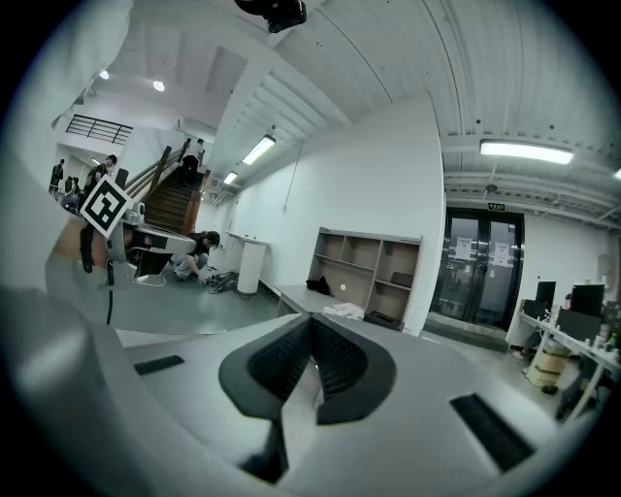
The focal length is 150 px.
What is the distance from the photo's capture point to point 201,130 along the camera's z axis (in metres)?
2.426

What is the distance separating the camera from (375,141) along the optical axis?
1246 millimetres

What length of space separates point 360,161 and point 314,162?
2.613ft

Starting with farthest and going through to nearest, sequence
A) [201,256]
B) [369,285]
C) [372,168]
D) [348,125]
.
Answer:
1. [201,256]
2. [348,125]
3. [372,168]
4. [369,285]

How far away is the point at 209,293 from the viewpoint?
59.89 inches

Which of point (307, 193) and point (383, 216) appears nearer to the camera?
point (383, 216)

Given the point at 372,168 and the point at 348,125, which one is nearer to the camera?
the point at 372,168

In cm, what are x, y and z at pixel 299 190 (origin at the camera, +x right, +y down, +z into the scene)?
(-19.5, -78.4, 205.0)

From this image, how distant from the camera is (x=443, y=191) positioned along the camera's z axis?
0.866m

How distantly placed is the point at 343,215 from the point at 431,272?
88.7cm

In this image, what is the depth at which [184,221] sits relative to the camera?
2.038 metres

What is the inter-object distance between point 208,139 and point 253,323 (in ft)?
13.654

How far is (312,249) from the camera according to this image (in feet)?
5.315

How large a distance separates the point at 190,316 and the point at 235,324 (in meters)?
0.410

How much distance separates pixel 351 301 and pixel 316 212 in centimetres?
104.7

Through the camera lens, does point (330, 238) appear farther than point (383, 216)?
Yes

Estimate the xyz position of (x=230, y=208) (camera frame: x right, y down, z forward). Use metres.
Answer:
(-3.157, -1.399, 5.106)

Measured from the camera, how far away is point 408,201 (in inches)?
37.67

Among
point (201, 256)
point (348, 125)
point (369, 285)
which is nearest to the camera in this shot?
point (369, 285)

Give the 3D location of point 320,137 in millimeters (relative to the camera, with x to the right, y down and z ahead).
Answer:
(121, -1645, 1951)

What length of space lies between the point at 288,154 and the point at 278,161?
0.372 m

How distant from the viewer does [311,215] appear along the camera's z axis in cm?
174.1

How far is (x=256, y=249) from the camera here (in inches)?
76.45
